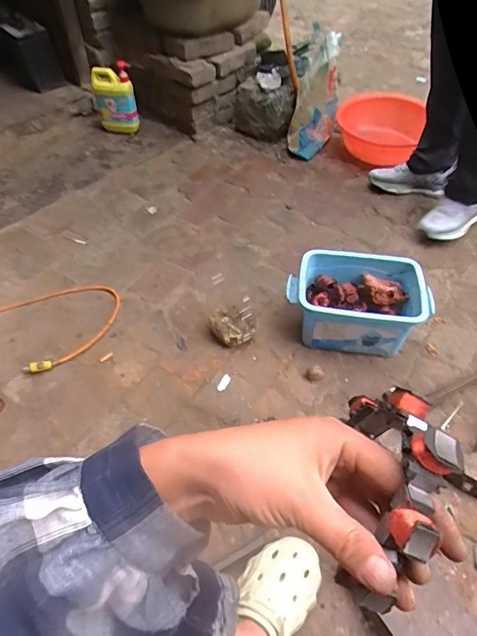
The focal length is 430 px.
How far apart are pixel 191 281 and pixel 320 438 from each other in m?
0.939

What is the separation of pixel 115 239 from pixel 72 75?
106.0cm

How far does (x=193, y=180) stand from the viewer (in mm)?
1424

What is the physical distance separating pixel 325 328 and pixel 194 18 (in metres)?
1.018

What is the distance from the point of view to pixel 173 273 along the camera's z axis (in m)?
1.173

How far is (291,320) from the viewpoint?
1.041 meters

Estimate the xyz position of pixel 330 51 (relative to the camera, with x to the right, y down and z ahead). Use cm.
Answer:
(26.0, -75.5, 122.8)

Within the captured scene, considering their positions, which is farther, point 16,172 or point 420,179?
point 16,172

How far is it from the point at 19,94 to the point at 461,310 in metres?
1.701

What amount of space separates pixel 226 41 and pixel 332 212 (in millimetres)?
670

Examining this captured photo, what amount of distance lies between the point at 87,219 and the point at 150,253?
237 mm

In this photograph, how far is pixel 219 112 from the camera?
157.6cm

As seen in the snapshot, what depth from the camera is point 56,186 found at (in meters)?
1.522

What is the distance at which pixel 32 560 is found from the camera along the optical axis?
0.795 ft

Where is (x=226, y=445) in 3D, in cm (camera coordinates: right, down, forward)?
(-0.7, 7.1, 24.3)

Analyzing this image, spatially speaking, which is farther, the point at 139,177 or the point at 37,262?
the point at 139,177

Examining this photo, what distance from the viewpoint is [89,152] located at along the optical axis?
1.574 m

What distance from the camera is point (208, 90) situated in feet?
4.997

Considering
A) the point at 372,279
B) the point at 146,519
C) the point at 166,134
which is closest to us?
the point at 146,519

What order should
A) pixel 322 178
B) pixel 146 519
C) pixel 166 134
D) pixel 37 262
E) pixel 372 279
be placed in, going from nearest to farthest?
pixel 146 519
pixel 372 279
pixel 37 262
pixel 322 178
pixel 166 134

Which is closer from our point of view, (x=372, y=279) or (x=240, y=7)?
(x=372, y=279)

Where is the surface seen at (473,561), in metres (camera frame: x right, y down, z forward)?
(0.377, 0.391, 0.695)

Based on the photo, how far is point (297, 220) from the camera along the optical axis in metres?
1.310
